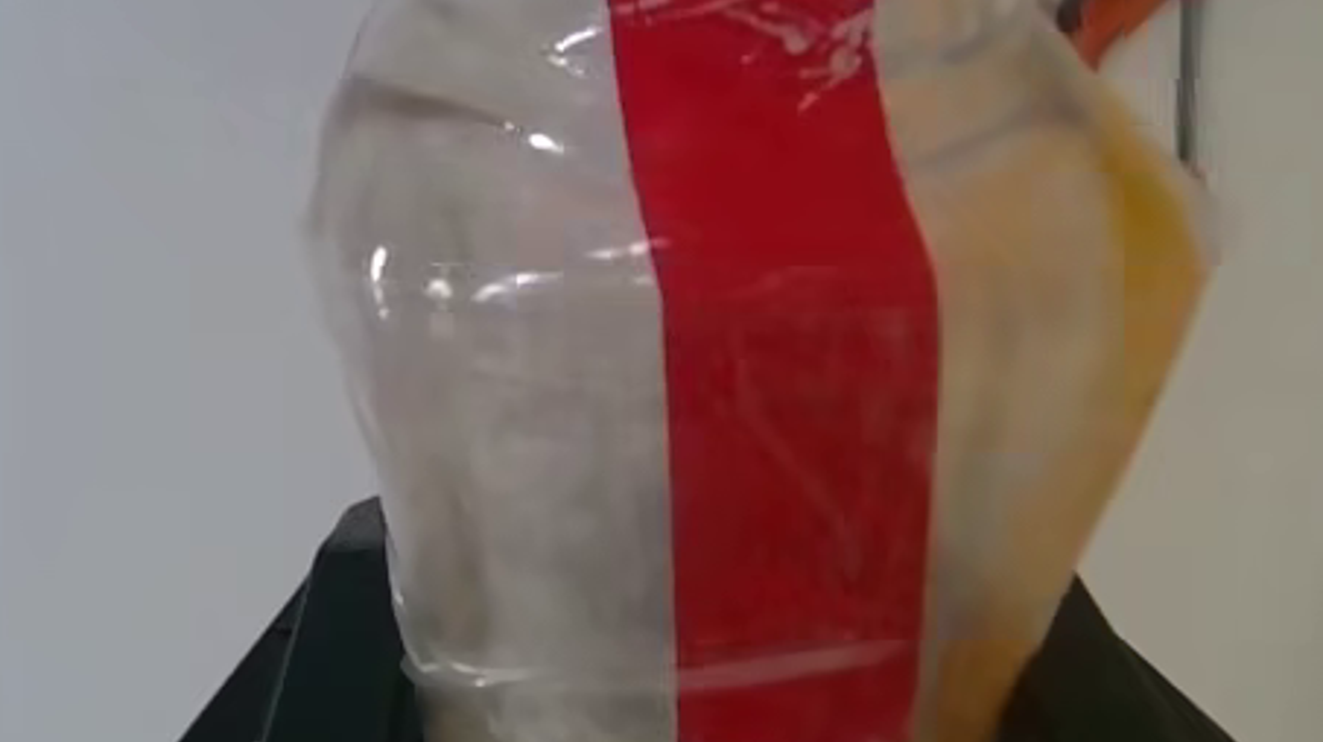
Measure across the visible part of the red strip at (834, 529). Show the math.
Real size ≈ 1.3 cm
Opposite edges: (674, 536), (928, 525)
Size in pixels = sqrt((928 - 674)^2 + (536 - 525)^2) = 254 px
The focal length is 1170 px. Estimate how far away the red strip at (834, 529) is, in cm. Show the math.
Depth = focal length * real size / size in pixels = 1170 * 1.3 / 254 = 6.0 cm
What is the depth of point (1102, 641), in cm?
6.8
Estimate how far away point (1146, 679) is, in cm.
6.7
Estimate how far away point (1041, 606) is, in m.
0.07
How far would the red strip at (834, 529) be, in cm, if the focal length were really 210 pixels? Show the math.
Depth = focal length * real size / size in pixels = 210 * 1.3 / 254 = 1.1 cm
